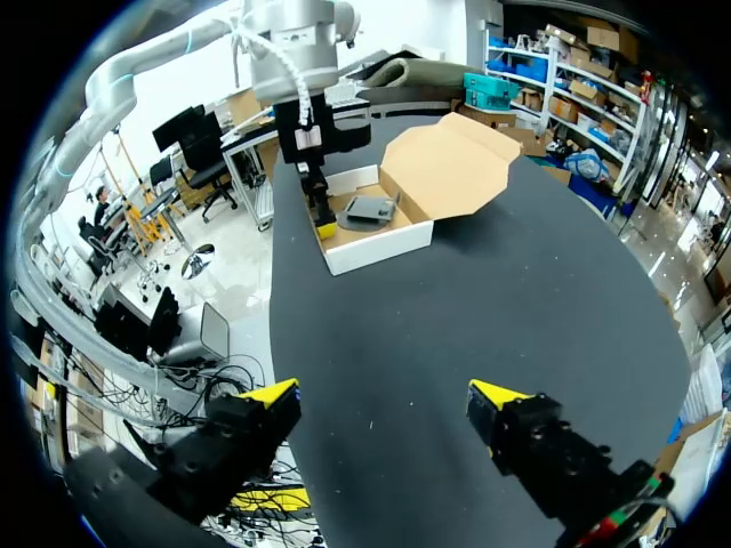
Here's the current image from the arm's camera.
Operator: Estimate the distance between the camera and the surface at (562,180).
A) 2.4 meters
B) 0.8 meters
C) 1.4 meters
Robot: C
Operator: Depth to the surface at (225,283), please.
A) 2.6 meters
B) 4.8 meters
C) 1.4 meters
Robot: C
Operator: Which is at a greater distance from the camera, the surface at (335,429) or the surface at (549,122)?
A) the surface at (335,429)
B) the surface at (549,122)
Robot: B
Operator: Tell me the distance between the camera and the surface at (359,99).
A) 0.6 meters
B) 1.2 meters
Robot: B
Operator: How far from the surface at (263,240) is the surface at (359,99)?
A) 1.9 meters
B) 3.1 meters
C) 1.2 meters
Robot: C
